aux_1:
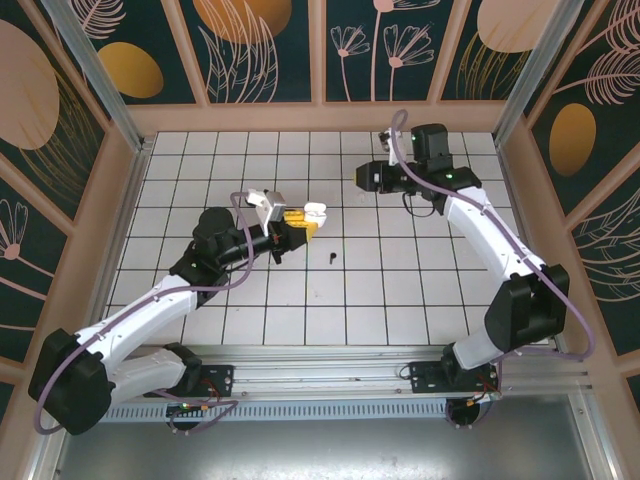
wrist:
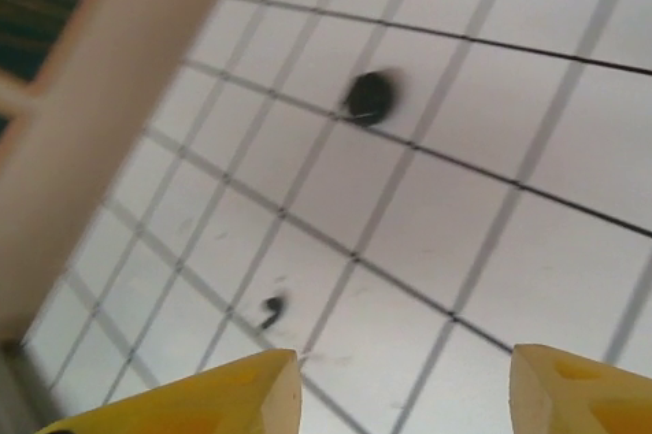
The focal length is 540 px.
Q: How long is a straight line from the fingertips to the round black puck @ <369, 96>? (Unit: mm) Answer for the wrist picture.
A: 384 millimeters.
